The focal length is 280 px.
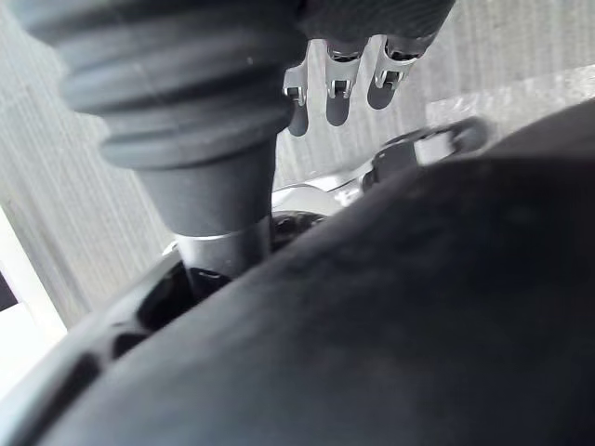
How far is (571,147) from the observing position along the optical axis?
0.08 m

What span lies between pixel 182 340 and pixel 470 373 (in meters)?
0.07

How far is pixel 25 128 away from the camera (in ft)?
3.18

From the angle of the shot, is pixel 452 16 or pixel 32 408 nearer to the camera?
pixel 32 408

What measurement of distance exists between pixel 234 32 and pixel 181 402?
0.07 metres

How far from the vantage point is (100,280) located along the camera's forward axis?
1.02 m

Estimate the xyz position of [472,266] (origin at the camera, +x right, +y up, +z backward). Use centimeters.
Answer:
(4.6, -0.8, -7.1)

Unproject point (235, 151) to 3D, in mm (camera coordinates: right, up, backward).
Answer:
(-12, 17, -60)

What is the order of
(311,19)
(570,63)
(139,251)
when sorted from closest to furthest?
(311,19) → (570,63) → (139,251)

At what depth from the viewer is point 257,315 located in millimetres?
77

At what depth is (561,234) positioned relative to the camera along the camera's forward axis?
6.1 cm

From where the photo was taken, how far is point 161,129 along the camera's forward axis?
5.5 cm

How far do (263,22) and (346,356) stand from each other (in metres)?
0.07

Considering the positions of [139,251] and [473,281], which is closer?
[473,281]

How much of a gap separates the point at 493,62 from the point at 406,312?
0.56m

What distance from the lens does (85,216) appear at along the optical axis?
0.95 m

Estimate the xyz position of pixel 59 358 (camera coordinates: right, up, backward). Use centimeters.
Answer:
(-6.2, -3.4, -7.5)

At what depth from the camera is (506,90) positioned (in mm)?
443

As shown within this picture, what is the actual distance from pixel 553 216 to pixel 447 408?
50 millimetres

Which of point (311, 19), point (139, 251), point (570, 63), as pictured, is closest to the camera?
point (311, 19)

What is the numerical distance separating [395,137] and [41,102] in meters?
1.10

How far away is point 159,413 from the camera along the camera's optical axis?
0.06 meters

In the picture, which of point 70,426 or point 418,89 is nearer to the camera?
point 70,426
